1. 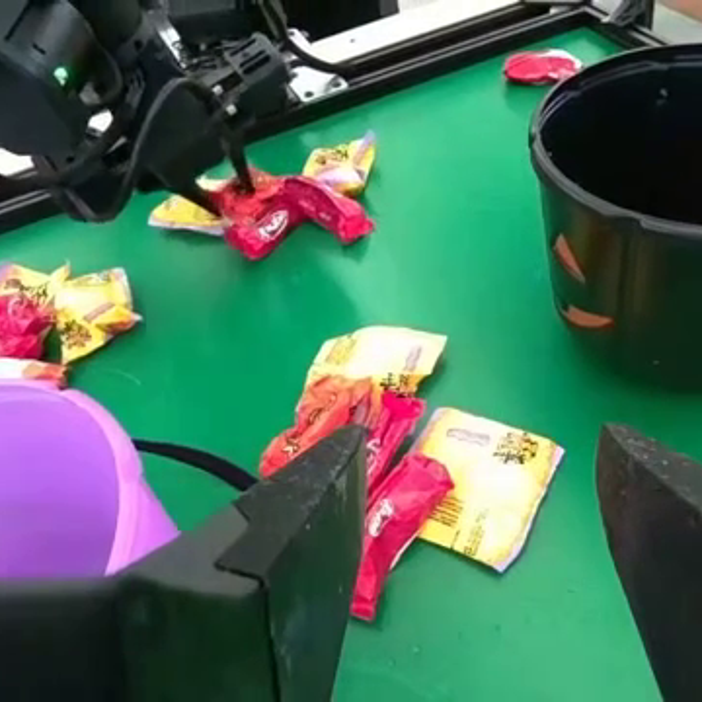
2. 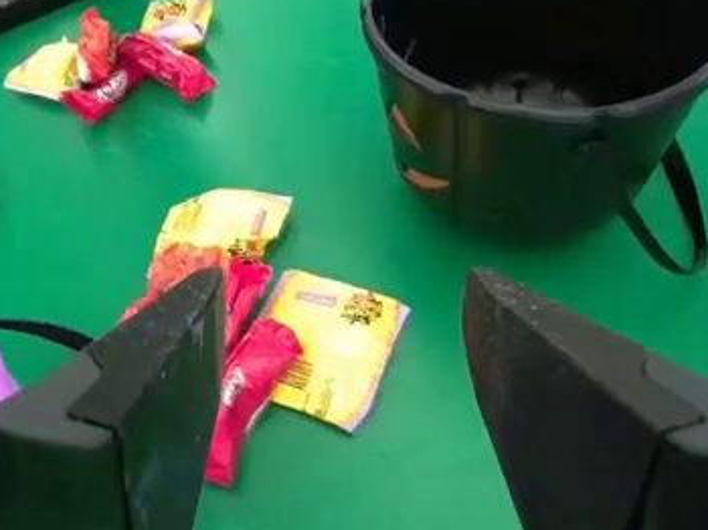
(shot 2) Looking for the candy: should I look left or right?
Left
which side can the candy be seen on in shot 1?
Right
